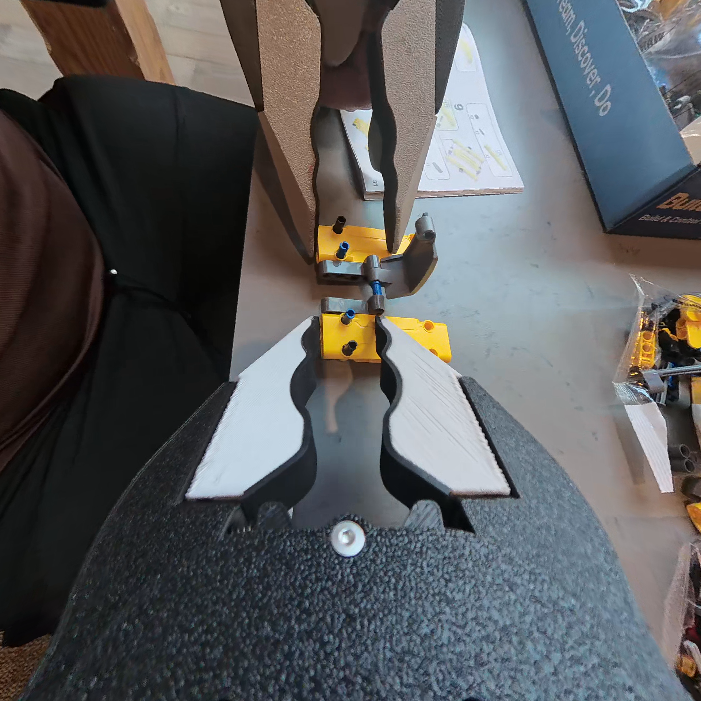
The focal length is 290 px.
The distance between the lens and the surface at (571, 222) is 8.7 inches.
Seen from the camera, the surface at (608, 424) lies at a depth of 6.9 inches.
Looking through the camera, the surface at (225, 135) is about 12.4 inches away.
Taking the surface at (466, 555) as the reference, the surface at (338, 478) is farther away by 3.6 inches.
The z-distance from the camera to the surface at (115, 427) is 8.3 inches.
